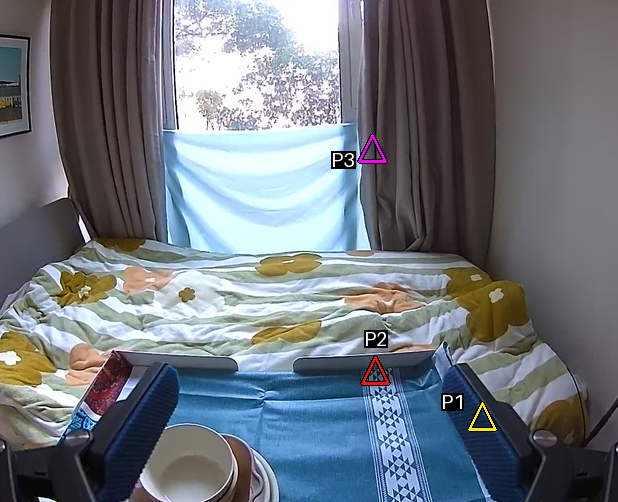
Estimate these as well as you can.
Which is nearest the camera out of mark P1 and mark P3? mark P1
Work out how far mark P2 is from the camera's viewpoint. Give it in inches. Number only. 22.2
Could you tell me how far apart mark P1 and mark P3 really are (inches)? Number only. 59.0
